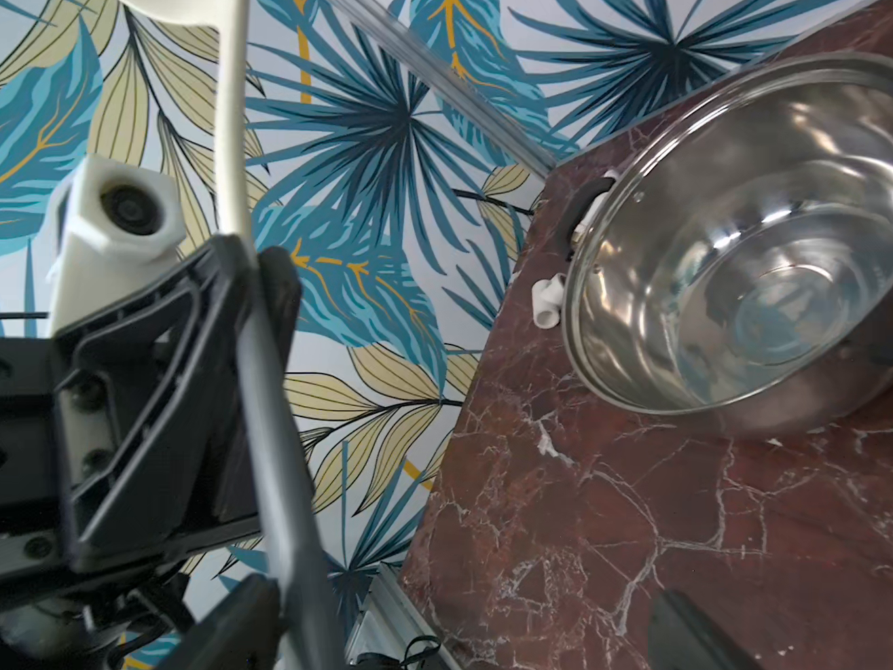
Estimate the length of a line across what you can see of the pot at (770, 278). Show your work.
Actual size ≈ 24.9 cm
Edge pixels: (714, 95), (872, 397)
Size in pixels = sqrt((872 - 714)^2 + (397 - 95)^2) = 341 px
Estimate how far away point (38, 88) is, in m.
0.535
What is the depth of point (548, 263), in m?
0.714
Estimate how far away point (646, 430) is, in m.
0.443
